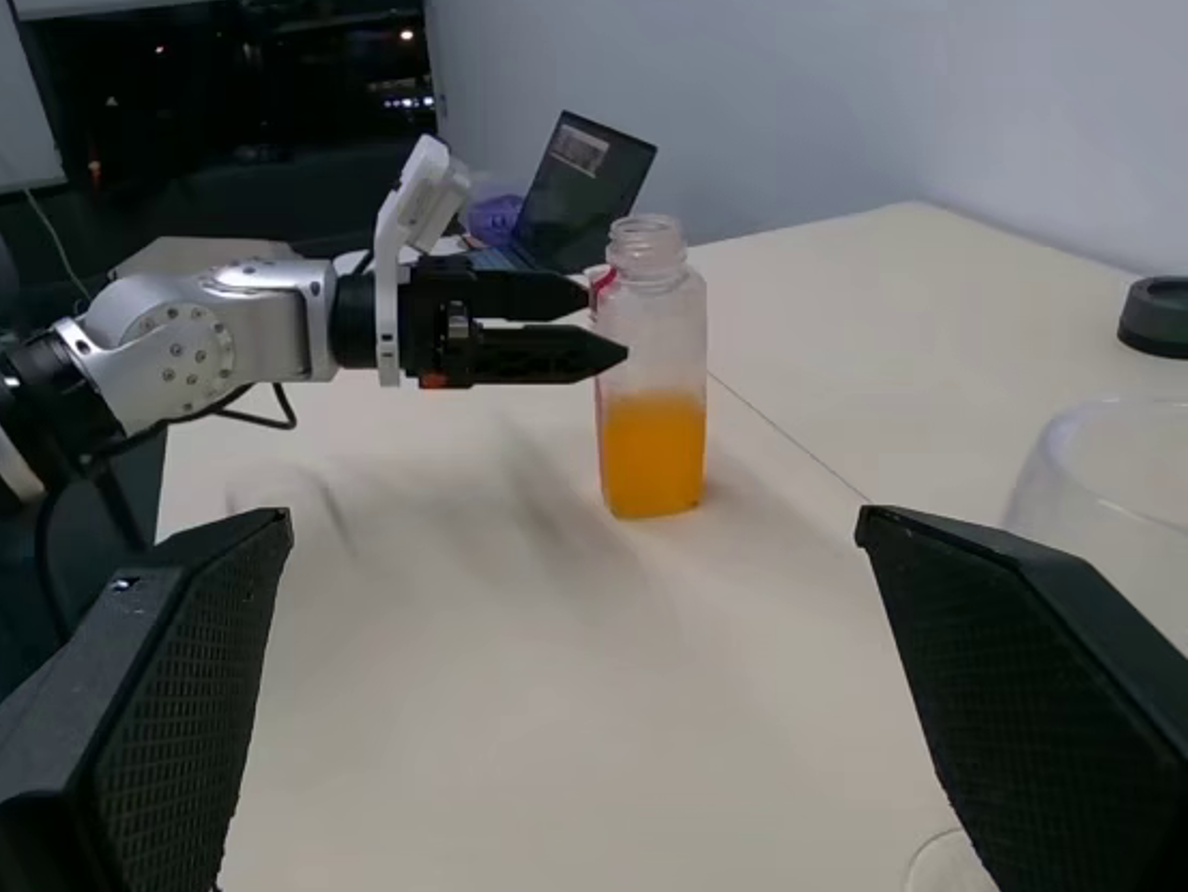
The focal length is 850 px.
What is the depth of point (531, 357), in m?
0.391
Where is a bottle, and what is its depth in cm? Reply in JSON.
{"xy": [652, 297], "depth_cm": 39.0}
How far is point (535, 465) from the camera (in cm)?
50.3
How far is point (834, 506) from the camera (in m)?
0.444
